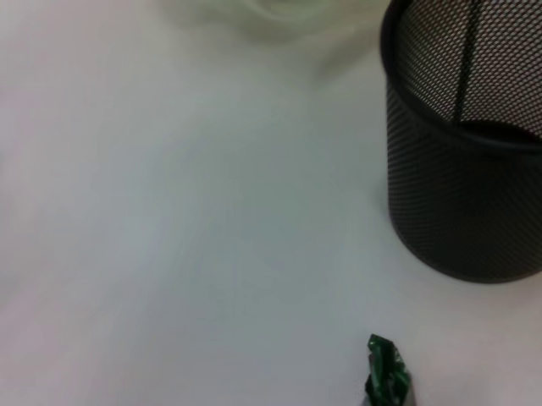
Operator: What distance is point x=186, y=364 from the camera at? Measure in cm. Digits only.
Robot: 22.5
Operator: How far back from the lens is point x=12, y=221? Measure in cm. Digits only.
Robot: 28.2
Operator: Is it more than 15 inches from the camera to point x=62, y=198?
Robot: no
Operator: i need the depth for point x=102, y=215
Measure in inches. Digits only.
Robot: 10.7
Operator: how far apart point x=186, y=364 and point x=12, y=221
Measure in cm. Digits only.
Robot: 13.4
